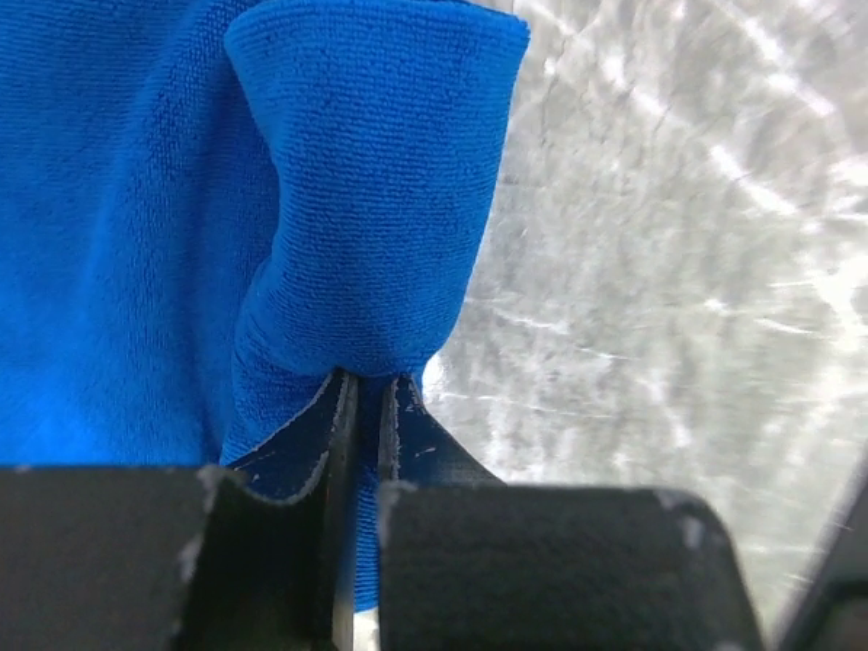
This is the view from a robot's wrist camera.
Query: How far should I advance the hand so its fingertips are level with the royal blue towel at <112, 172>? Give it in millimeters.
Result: 28 mm from the fingertips.
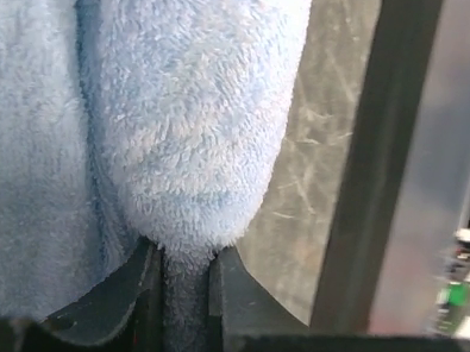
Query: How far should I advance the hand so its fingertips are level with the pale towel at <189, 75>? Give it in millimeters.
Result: 9 mm from the fingertips.
